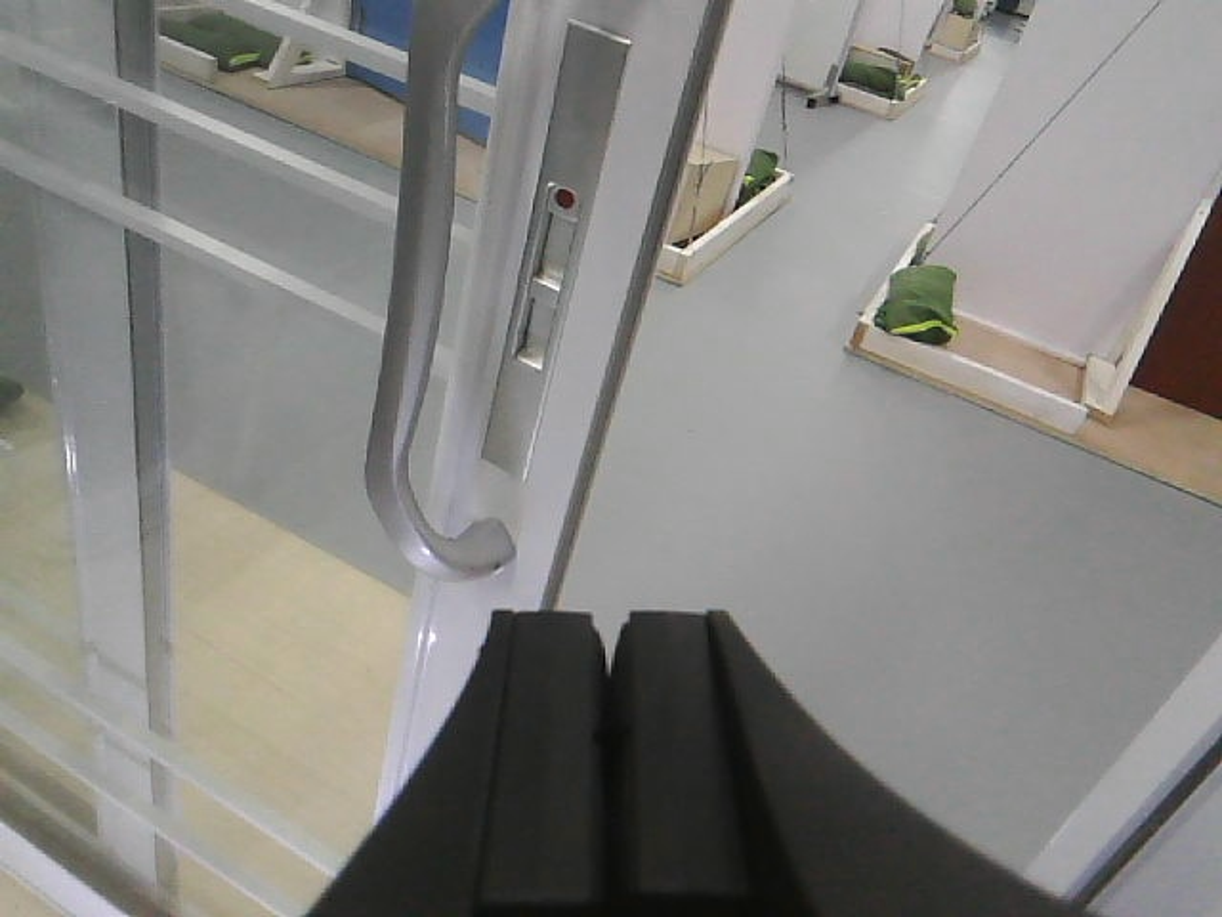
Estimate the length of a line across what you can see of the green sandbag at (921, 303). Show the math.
Actual size: about 17.7 cm
Endpoints: (884, 300), (951, 306)
Apparent size = sqrt((951 - 884)^2 + (306 - 300)^2) = 67 px
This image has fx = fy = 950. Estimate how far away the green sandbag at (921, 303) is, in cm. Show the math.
Distance from the camera = focal length * actual size / apparent size = 950 * 17.7 / 67 = 251.0 cm
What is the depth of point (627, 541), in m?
1.73
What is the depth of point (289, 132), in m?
0.47
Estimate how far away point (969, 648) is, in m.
1.70
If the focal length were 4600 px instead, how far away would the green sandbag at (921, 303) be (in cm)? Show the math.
Distance from the camera = focal length * actual size / apparent size = 4600 * 17.7 / 67 = 1215.2 cm
